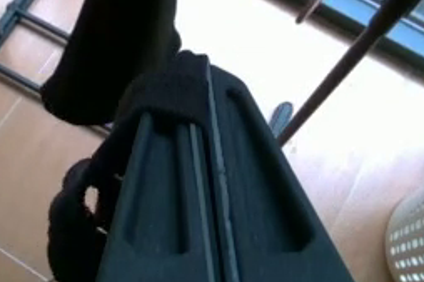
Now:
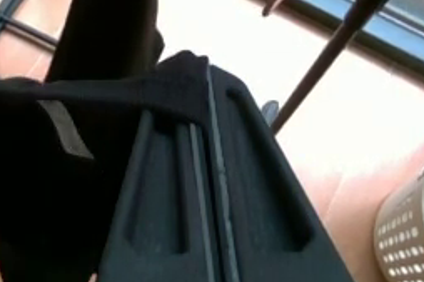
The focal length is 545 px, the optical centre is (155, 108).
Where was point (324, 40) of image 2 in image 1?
[345, 46]
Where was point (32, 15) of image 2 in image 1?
[47, 10]
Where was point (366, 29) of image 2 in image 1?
[388, 35]
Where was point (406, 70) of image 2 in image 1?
[422, 75]
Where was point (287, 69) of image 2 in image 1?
[302, 70]
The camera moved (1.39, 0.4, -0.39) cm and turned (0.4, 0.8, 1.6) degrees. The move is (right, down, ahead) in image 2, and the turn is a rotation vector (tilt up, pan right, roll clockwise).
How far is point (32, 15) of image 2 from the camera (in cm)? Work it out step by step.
Same point in image 1: (47, 10)
Lens distortion: small
Corrected for the turn = (47, 10) rotated by (-0.4, -0.8, -1.6) degrees = (37, 17)
Parallax in x = 37 - 32 = 5 px, too small to triangulate
Depth by eye ≈ 144.5 cm
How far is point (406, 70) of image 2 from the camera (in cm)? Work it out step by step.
Same point in image 1: (422, 75)
Lens distortion: small
Corrected for the turn = (422, 75) rotated by (-0.4, -0.8, -1.6) degrees = (412, 72)
Parallax in x = 412 - 406 = 6 px, too small to triangulate
Depth by eye ≈ 142.1 cm
